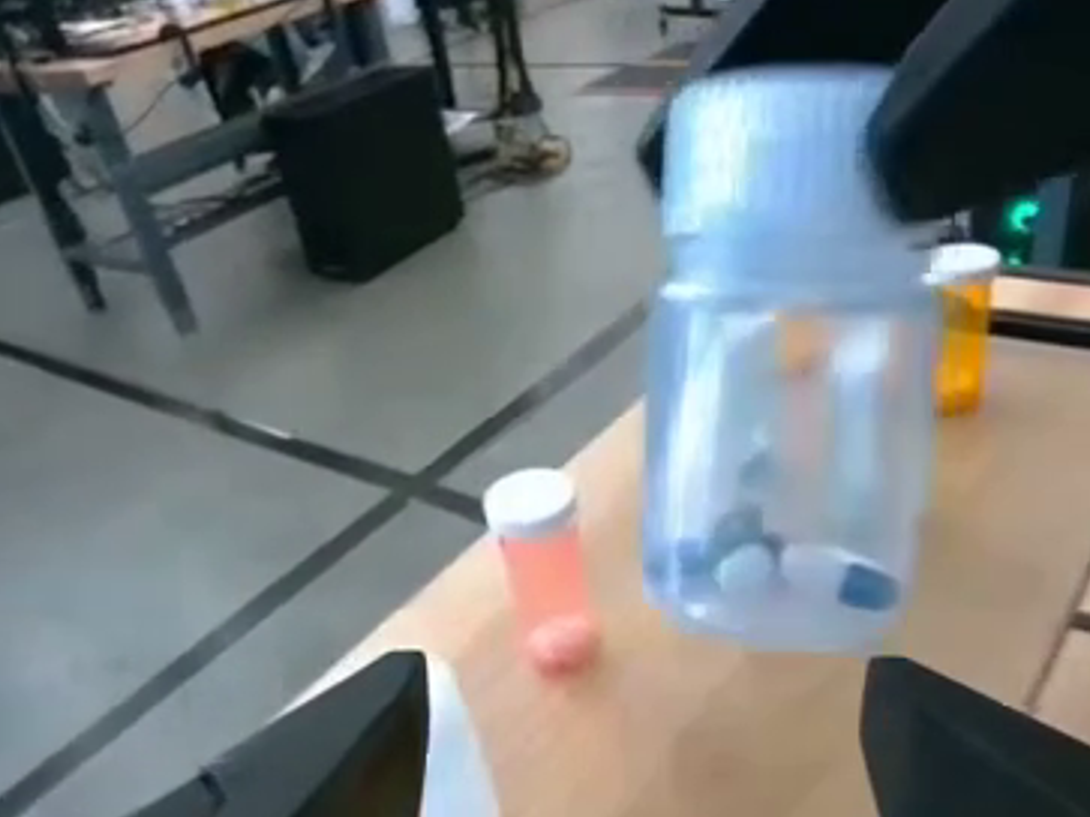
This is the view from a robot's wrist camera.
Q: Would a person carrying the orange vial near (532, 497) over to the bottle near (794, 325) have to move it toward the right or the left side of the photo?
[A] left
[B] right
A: [B]
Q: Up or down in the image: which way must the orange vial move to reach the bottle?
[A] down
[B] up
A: [B]
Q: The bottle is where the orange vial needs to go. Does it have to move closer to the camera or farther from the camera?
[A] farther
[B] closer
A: [B]
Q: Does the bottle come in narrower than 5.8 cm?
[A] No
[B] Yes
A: [B]
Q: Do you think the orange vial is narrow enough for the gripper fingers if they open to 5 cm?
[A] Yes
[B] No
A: [A]
